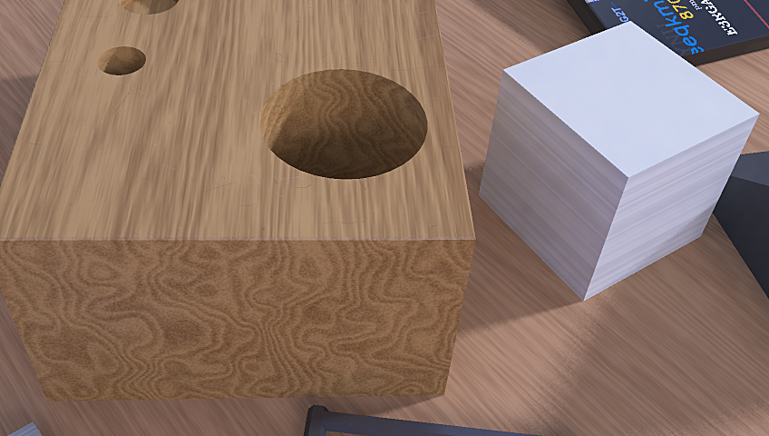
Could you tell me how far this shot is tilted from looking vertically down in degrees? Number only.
43
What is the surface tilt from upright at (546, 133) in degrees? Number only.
0
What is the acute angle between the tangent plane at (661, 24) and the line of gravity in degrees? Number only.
81
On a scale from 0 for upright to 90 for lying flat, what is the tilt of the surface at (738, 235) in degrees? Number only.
0
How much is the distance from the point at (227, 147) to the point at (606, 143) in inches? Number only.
4
